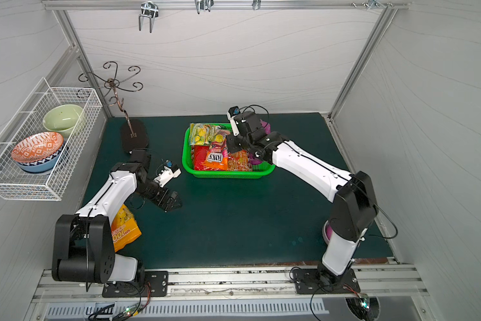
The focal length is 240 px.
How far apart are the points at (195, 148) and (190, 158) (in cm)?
4.8
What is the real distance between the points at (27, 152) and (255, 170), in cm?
74.0
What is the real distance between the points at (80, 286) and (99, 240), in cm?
49.1
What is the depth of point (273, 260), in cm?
79.9
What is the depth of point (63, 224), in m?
0.43
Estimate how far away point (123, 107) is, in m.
0.97
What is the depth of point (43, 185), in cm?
54.5
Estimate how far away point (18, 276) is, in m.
0.67
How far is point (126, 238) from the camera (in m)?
0.80
